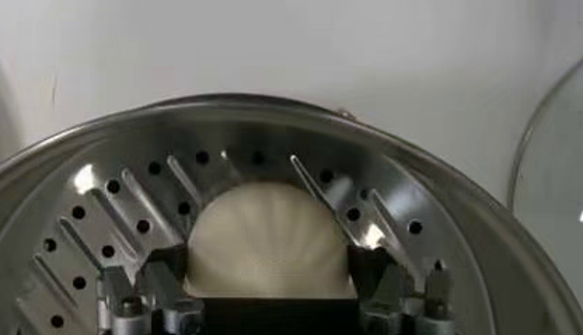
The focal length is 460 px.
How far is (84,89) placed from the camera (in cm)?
35.0

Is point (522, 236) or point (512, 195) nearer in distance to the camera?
point (522, 236)

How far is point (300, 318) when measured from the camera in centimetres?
16.0

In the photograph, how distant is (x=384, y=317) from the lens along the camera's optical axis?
0.505ft

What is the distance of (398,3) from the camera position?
0.367 metres

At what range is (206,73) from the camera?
14.15 inches

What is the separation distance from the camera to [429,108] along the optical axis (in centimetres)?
38.4

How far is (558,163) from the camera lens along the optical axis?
403mm

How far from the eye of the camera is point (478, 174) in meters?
0.399

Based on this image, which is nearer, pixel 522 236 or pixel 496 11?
pixel 522 236

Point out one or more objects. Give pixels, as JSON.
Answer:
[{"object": "perforated floor", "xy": [3, 279]}, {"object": "baozi", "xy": [266, 237]}]

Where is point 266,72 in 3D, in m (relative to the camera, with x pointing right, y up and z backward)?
(-0.020, 0.076, -0.365)

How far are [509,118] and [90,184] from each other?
0.328 metres

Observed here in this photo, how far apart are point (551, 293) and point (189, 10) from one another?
0.296 metres

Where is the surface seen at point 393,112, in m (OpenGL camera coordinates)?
(0.081, 0.045, -0.381)

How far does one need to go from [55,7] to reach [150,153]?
186 mm

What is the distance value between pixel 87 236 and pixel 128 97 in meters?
0.146

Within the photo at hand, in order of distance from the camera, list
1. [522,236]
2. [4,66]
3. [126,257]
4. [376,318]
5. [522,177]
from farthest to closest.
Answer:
[522,177], [4,66], [126,257], [522,236], [376,318]
